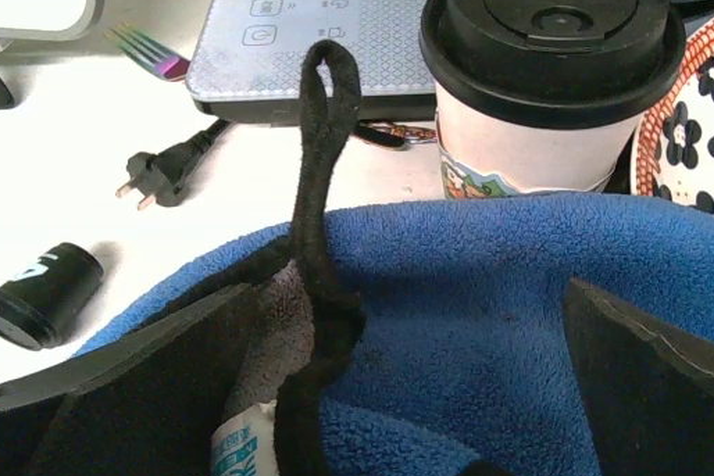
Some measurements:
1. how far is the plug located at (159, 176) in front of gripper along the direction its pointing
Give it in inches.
The plug located at (159, 176) is 4.4 inches ahead.
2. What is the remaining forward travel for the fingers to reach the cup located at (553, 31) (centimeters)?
Approximately 6.8 centimeters.
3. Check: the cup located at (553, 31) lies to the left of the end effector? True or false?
False
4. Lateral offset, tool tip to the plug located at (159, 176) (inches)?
Around 4.6 inches left.
